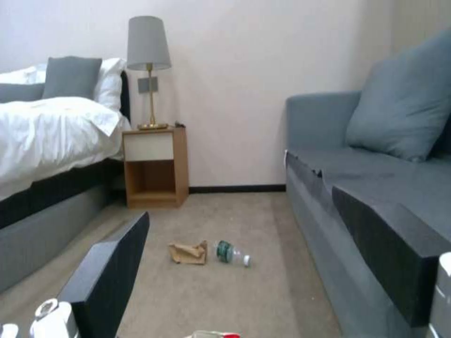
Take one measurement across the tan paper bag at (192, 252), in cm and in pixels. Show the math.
True size: about 17.1 cm
Endpoints: (169, 252), (206, 252)
Apparent size = 206 - 169 = 37 px
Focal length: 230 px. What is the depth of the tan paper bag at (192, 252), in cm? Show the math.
Distance from the camera = focal length * true size / apparent size = 230 * 17.1 / 37 = 106.3 cm
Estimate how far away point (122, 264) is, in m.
0.097
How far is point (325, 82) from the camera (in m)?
1.742
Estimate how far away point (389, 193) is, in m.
0.613
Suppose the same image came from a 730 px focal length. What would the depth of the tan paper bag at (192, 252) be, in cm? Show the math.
Distance from the camera = focal length * true size / apparent size = 730 * 17.1 / 37 = 337.4 cm
